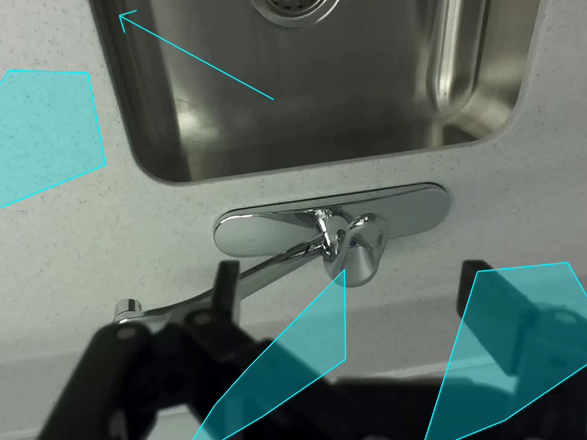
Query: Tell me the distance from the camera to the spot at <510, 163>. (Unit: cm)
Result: 49.2 cm
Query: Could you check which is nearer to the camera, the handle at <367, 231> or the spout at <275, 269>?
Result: the handle
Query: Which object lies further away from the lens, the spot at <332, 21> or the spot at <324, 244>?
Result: the spot at <332, 21>
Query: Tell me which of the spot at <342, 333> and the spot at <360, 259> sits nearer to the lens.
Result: the spot at <360, 259>
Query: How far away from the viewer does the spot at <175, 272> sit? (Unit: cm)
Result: 49.7 cm
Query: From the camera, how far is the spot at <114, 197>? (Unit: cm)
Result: 43.5 cm
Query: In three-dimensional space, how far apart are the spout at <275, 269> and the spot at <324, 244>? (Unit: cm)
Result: 6.2 cm
